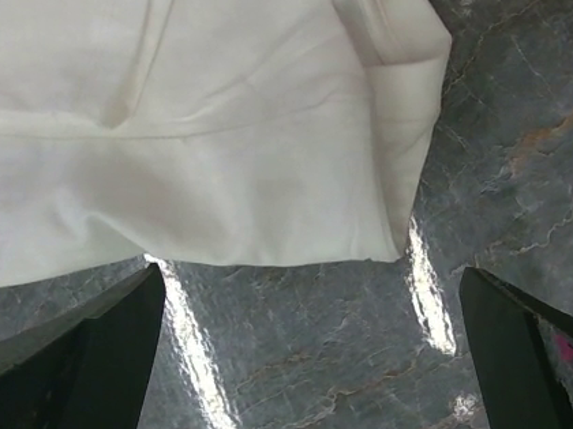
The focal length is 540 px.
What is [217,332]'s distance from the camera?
0.258 meters

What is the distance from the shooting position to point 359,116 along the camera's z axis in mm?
202

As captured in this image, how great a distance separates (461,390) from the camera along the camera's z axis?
0.828 feet

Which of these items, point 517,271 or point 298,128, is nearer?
point 298,128

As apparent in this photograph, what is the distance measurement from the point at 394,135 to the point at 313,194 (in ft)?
0.146

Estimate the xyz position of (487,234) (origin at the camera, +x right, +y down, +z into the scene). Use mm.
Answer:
(94, 10, 243)

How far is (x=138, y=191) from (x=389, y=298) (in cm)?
12.3

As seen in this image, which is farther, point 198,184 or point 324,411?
point 324,411

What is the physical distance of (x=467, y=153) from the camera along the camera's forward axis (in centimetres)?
23.9

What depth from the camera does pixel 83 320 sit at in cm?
10.5

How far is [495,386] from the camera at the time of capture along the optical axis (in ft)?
0.393

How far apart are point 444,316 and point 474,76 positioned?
112 millimetres

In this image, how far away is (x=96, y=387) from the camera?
0.348 feet

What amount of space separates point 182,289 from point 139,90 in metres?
0.093

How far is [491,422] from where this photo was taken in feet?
0.406

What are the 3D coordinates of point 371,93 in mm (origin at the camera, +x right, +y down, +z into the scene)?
(33, -47, 203)

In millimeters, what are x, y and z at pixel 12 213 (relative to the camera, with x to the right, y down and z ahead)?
(-113, -1, 226)

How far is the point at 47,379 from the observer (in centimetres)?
8.8

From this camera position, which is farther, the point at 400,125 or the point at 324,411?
the point at 324,411

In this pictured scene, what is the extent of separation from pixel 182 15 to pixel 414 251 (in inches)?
5.86

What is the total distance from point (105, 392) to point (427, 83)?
0.167 metres
